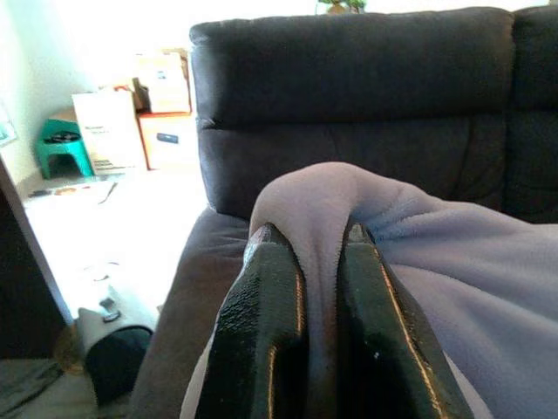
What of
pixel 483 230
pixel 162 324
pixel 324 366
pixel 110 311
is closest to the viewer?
pixel 324 366

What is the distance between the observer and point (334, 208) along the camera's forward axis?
8.5 centimetres

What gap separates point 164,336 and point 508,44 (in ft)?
2.92

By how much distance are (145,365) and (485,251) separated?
0.41m

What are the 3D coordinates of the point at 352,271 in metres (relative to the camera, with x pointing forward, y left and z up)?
(0.067, -0.013, -0.012)

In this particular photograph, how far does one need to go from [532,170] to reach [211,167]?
72.5 cm

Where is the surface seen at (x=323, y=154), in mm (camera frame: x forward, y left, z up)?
(698, -82, 113)

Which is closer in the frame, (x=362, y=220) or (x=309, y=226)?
(x=309, y=226)

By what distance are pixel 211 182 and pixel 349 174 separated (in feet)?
2.12

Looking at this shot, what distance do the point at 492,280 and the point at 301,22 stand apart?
692mm

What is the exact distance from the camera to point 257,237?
0.08m

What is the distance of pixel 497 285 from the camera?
0.10 meters

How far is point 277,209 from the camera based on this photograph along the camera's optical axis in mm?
84

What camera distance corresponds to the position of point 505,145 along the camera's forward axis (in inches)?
31.25

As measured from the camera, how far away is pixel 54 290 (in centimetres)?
97.9

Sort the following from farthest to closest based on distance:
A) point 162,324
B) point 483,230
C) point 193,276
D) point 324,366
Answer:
point 193,276, point 162,324, point 483,230, point 324,366

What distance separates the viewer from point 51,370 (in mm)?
1061

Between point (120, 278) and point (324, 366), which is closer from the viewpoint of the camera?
point (324, 366)

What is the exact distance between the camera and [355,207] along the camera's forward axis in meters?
0.10

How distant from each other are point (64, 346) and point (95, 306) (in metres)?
0.13

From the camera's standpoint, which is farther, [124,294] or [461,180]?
[124,294]

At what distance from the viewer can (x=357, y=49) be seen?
0.67 m

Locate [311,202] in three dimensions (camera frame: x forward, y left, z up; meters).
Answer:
(0.083, -0.007, 0.002)
